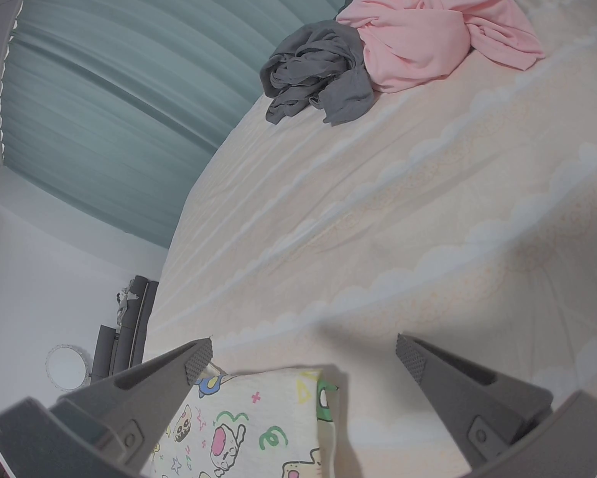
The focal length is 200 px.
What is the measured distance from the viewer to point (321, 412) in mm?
87

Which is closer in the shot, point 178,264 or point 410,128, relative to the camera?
point 410,128

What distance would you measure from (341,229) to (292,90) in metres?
0.285

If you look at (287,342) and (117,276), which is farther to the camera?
(117,276)

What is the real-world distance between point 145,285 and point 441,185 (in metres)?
2.566

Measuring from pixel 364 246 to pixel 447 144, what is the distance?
9.2cm

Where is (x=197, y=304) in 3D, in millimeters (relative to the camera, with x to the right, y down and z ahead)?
(-178, 115, 317)

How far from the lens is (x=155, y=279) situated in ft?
6.475

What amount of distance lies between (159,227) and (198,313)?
2.217 meters

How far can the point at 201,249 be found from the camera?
0.428 m

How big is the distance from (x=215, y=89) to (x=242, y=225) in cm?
130.0

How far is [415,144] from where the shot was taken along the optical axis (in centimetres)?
12.7

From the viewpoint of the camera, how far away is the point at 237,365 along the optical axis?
0.174 meters

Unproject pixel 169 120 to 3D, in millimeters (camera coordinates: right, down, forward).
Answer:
(-931, -861, 1155)

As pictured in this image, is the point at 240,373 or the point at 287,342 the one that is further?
the point at 240,373

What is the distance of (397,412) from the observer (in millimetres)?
71

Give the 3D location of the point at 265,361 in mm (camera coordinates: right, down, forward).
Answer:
(-28, 103, 150)

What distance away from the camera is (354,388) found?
0.093 m

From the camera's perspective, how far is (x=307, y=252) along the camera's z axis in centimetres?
16.7

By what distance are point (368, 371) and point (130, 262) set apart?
2.592m

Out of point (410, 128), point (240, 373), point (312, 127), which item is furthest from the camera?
point (312, 127)

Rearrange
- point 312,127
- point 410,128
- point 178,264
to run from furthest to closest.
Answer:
point 178,264 → point 312,127 → point 410,128

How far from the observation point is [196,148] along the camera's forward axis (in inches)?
54.14
